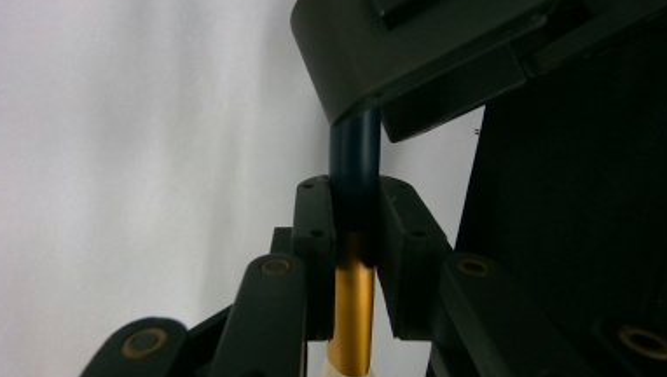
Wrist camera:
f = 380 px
Camera-to-brush at pixel [353, 304] range?
A. 5.3 centimeters
B. 9.4 centimeters
=> B. 9.4 centimeters
Assess if the spot at pixel [433, 194] is at a larger distance from the camera than the spot at pixel [130, 234].
A. Yes
B. No
=> A. Yes
Kindly provide the distance between the brush at pixel [353, 304] and the spot at pixel [96, 322].
A. 23.5 centimeters
B. 8.2 centimeters
C. 11.6 centimeters
D. 16.5 centimeters
=> C. 11.6 centimeters
quick q: the spot at pixel [119, 157] under 6 centimeters from the cam?
A. Yes
B. No
=> B. No
The spot at pixel [130, 56] is it farther from camera than the spot at pixel [343, 252]?
A. Yes
B. No
=> A. Yes
Less than 10 centimeters from the camera: is that where the spot at pixel [503, 126] is?
A. Yes
B. No
=> B. No
